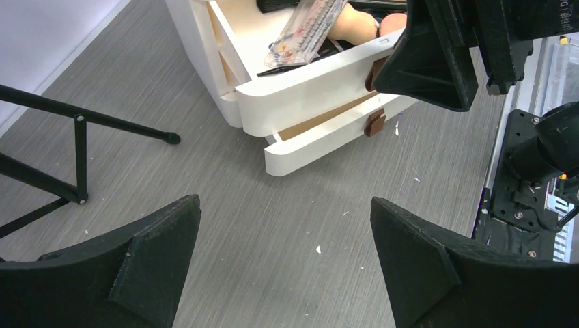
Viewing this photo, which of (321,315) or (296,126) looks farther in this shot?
(321,315)

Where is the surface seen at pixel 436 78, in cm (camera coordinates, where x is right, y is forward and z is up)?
(9.9, 19.6, 5.9)

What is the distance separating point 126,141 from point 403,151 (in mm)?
432

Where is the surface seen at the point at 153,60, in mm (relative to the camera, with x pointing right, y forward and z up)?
(-236, 509, 183)

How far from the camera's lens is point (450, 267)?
7.5cm

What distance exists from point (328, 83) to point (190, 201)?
6.71 inches

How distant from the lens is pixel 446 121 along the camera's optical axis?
19.15 inches

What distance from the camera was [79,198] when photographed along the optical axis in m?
0.400

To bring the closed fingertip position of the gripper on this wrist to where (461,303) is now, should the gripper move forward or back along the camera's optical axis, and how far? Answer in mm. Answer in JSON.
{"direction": "back", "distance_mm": 79}

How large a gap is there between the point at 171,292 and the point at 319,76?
0.623ft

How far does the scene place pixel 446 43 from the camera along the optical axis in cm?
15.7

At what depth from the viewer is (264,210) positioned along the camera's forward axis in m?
0.422

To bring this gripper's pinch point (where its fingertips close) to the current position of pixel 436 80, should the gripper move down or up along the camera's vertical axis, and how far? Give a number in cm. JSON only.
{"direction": "up", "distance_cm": 7.6}

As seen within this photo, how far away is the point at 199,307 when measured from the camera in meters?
0.374

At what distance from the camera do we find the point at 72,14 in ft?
1.643

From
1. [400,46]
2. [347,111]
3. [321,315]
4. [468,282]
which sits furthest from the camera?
[321,315]

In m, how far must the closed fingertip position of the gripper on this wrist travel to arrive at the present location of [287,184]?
0.288

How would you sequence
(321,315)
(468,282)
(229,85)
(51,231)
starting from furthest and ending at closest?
(51,231) > (321,315) > (229,85) > (468,282)

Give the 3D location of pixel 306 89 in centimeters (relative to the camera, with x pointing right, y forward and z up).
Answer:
(1.4, 25.0, 6.4)

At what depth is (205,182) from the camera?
17.09 inches

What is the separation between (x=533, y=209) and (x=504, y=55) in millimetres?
388

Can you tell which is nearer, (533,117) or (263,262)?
(263,262)

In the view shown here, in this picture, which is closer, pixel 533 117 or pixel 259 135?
pixel 259 135

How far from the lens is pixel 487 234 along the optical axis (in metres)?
0.419

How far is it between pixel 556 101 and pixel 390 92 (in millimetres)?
467

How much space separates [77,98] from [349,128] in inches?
17.48

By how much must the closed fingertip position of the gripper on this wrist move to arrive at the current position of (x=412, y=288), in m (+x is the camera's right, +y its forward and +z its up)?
(0.044, -0.051, -0.023)
